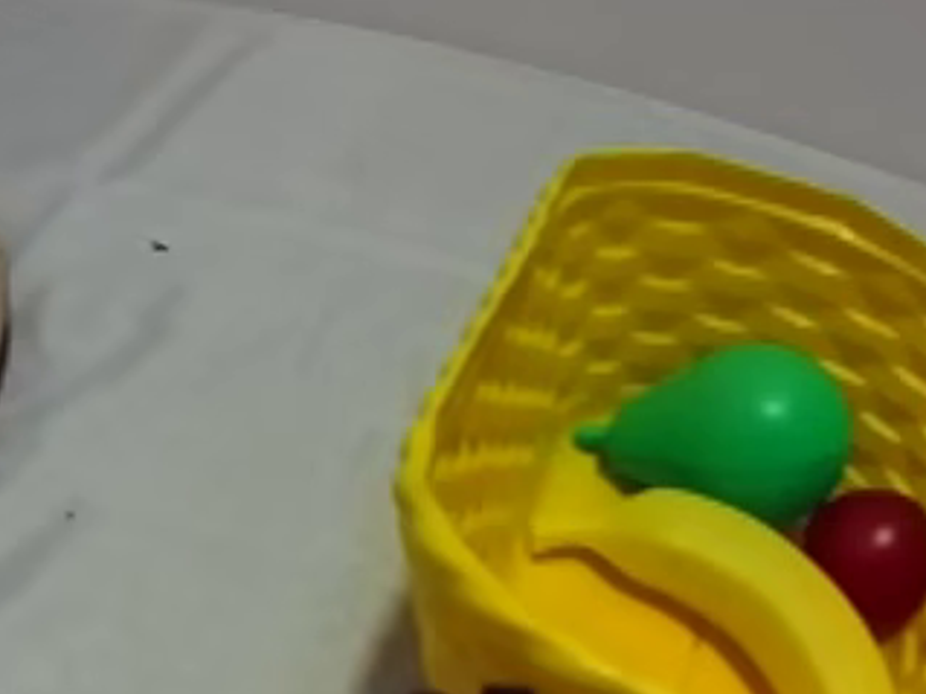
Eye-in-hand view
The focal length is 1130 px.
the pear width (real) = 5 cm
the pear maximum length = 7 cm
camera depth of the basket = 36 cm
